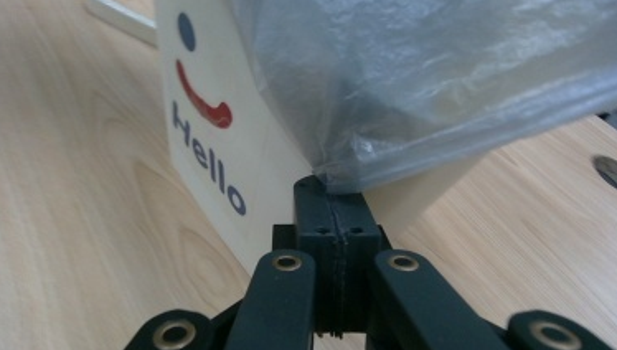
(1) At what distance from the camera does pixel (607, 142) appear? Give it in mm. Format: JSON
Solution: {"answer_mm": 396}
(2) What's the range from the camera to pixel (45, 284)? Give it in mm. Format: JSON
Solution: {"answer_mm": 166}
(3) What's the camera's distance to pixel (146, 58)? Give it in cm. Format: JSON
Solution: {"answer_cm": 28.3}
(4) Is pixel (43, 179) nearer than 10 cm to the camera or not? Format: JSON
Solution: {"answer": false}
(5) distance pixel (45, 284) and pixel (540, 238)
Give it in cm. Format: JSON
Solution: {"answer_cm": 32.4}
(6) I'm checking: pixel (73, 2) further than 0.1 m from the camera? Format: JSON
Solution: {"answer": true}
